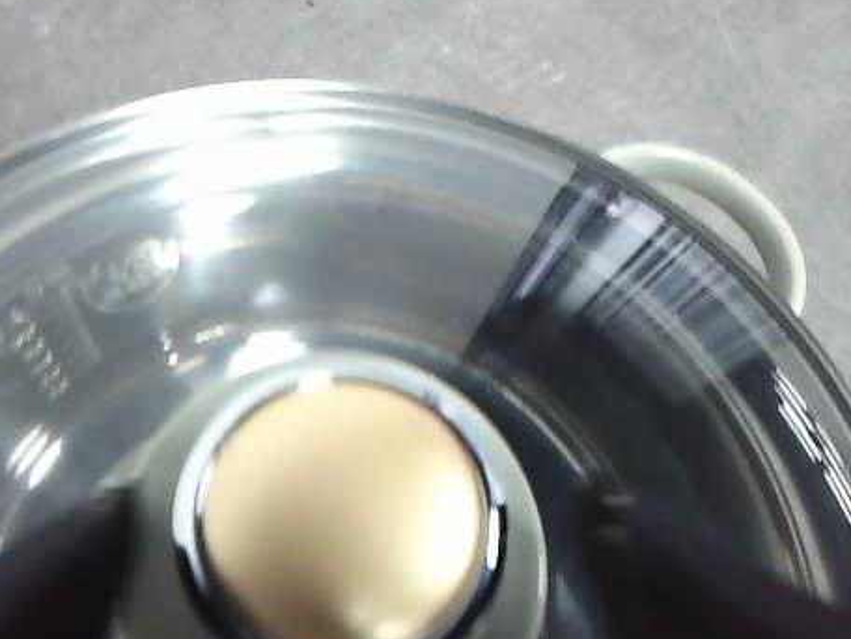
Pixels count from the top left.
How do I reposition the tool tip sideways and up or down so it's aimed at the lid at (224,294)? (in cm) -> Left by 3.3cm and up by 0.6cm.
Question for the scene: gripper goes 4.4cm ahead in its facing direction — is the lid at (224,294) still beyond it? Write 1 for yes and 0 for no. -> 1
